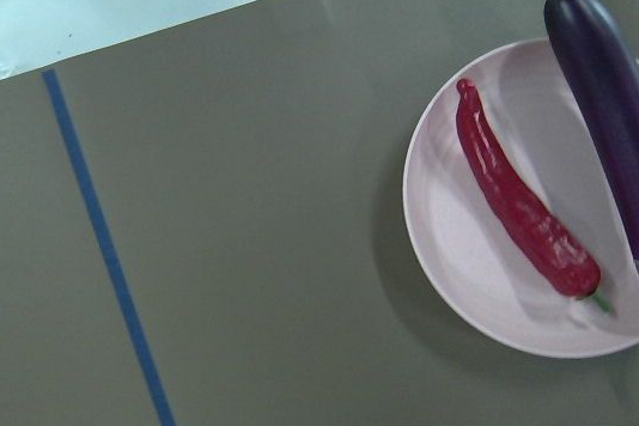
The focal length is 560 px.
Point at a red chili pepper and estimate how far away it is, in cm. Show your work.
Pixel: (547, 244)
Opposite edges: (457, 110), (585, 296)
Size in the image = √((585 − 457)² + (296 − 110)²) = 226 px
Real size ≈ 16.2 cm
Depth = focal length × real size / size in the image = 560 × 16.2 / 226 = 40.1 cm
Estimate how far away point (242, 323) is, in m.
0.40
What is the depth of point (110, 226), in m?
0.40
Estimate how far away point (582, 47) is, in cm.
35.9
